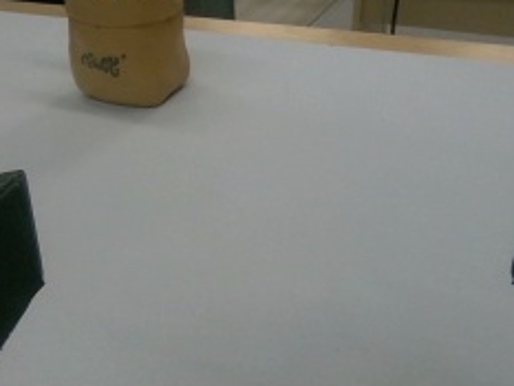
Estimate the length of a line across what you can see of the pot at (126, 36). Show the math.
True size ≈ 7.8 cm
Opposite edges: (70, 44), (184, 34)
Size in pixels = √((184 - 70)² + (44 - 34)²) = 114 px
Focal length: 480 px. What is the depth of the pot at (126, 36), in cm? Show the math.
Distance from the camera = focal length · true size / size in pixels = 480 · 7.8 / 114 = 32.8 cm
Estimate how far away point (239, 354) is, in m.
0.17
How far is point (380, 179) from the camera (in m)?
0.25
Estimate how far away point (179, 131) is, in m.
0.30
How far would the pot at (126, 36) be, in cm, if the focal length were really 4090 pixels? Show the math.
Distance from the camera = focal length · true size / size in pixels = 4090 · 7.8 / 114 = 279.8 cm
